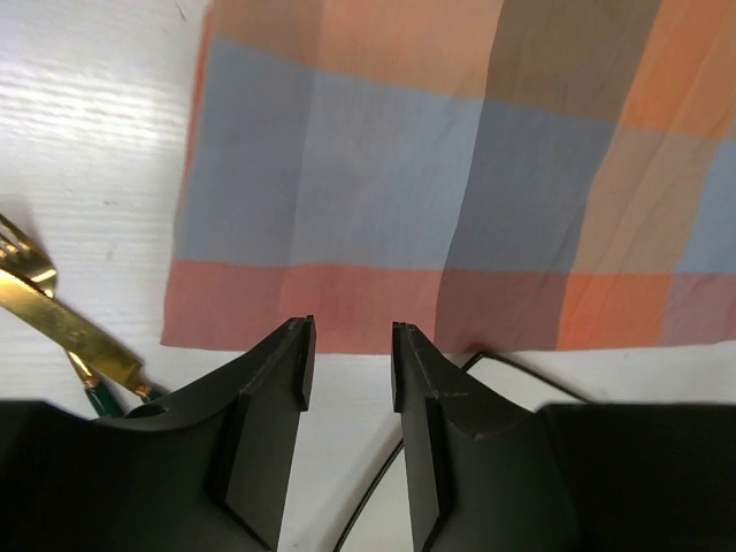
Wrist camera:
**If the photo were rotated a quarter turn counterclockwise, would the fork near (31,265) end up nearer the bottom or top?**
Bottom

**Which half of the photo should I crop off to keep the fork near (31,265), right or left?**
Right

